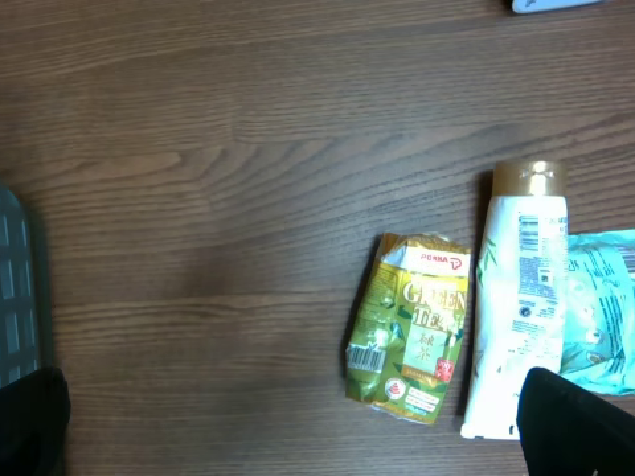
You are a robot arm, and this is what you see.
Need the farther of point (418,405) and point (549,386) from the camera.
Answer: Point (418,405).
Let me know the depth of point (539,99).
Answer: About 366 mm.
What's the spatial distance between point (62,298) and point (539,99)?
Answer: About 431 mm.
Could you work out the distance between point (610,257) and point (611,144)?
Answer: About 98 mm.
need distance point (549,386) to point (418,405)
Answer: About 243 mm.
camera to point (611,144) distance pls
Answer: About 365 mm.
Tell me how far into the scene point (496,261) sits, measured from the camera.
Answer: About 329 mm.
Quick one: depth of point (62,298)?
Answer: About 349 mm.
